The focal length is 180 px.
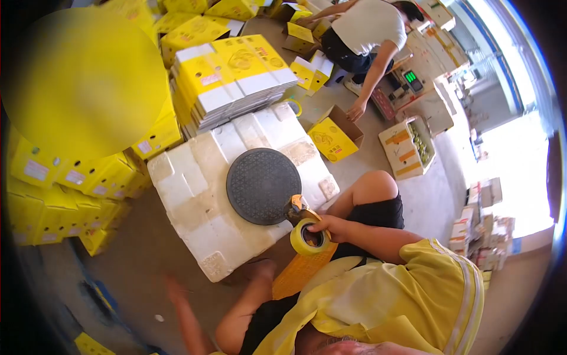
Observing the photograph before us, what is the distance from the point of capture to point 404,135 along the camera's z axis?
1.068m

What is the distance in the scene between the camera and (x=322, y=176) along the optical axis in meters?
0.677

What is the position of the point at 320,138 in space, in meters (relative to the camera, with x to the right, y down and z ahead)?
(0.200, -0.201, 0.966)

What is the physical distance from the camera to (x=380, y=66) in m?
0.741

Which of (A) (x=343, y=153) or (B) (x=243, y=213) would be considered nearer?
(B) (x=243, y=213)

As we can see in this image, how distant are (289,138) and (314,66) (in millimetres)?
546

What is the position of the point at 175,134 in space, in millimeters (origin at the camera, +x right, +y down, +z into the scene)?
(-326, -123, 466)

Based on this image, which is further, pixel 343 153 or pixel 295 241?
pixel 343 153

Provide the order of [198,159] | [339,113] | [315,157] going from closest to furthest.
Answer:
1. [198,159]
2. [315,157]
3. [339,113]

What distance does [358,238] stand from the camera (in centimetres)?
44.1

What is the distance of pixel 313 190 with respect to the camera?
65.2 centimetres

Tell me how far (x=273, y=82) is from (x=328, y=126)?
41.0cm

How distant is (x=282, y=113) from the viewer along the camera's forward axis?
26.35 inches

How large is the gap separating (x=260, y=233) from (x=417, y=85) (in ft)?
5.604

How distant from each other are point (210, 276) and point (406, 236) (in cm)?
56.0

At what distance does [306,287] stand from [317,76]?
39.27 inches

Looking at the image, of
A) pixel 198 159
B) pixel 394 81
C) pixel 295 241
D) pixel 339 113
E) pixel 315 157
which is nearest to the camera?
pixel 295 241

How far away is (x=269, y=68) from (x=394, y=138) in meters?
1.064

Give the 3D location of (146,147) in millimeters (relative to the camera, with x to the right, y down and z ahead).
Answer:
(-389, -78, 399)

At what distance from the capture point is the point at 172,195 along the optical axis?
462 millimetres

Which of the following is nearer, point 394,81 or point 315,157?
point 315,157

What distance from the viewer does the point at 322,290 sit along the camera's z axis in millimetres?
356

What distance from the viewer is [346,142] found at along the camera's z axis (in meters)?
0.892
